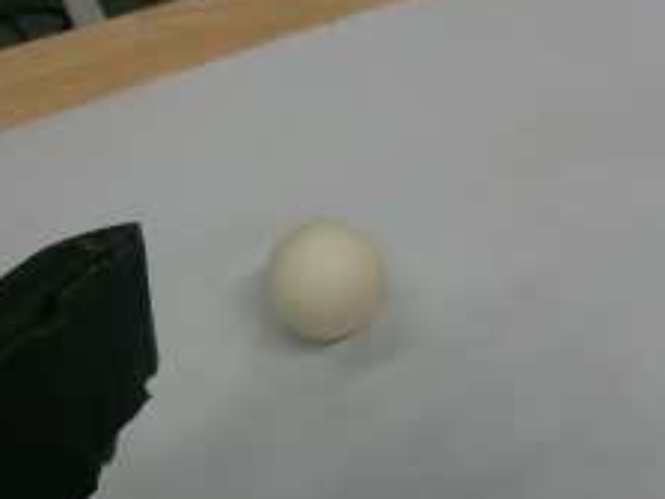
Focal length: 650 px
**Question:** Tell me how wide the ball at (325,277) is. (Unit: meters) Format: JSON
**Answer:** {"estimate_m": 0.039}

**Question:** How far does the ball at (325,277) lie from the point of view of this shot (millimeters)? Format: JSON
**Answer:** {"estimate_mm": 202}

